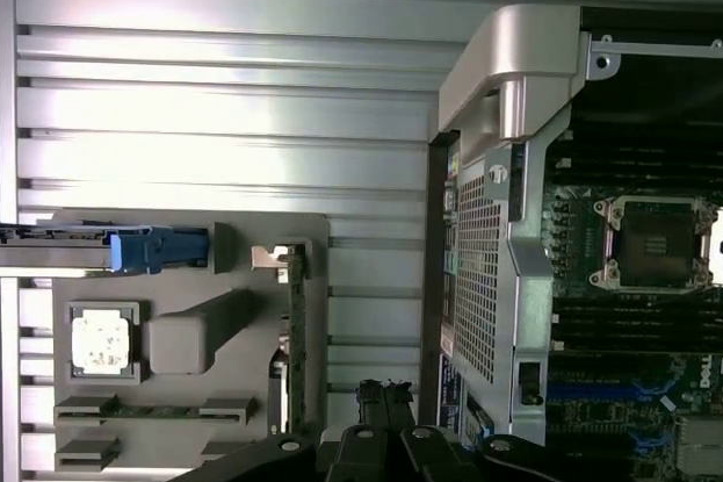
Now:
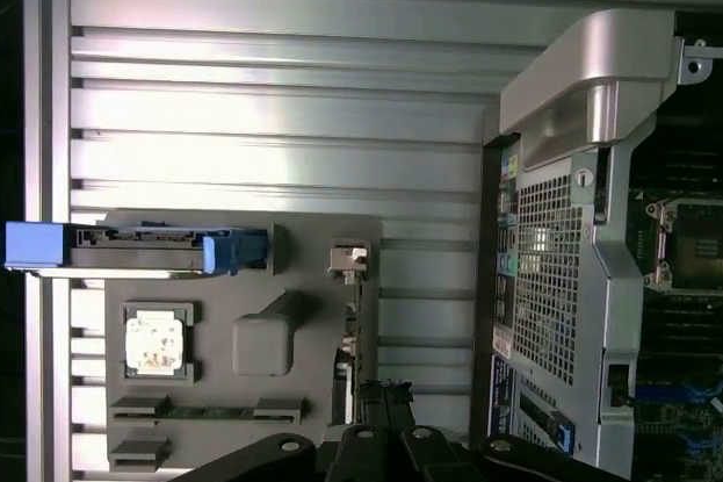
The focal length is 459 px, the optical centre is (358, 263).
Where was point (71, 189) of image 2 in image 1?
[19, 189]
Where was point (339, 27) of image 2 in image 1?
[285, 25]
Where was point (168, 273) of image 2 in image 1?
[84, 272]
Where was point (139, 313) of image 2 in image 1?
[86, 312]
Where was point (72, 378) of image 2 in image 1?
[21, 377]
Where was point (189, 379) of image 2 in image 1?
[136, 378]
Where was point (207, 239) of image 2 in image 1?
[114, 237]
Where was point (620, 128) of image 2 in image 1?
[529, 123]
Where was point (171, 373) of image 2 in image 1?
[117, 372]
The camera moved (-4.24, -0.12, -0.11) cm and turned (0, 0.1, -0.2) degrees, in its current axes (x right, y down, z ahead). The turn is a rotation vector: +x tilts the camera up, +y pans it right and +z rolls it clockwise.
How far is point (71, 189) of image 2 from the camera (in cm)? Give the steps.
Same point in image 1: (19, 189)
Lens distortion: small
Without the rotation = (19, 189) rotated by (0, -0.1, 0.2) degrees = (18, 188)
Shift in x = 18 - 71 = -53 px
Pixels from centre = 18 - 358 = -340 px
Depth = (focal length * move right - pixels from centre * move ahead) / shift = (459 * (-4.24) - (-340) * (-0.11)) / (-53) = (-1946.16 - 37.4) / (-53) = -1983.56 / (-53) = 37.4 cm
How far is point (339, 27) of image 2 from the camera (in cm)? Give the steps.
Same point in image 1: (285, 25)
Lens distortion: small
Without the rotation = (285, 25) rotated by (0, -0.1, 0.2) degrees = (285, 25)
Shift in x = 285 - 339 = -54 px
Pixels from centre = 285 - 358 = -73 px
Depth = (focal length * move right - pixels from centre * move ahead) / shift = (459 * (-4.24) - (-73) * (-0.11)) / (-54) = (-1946.16 - 8.03) / (-54) = -1954.19 / (-54) = 36.2 cm
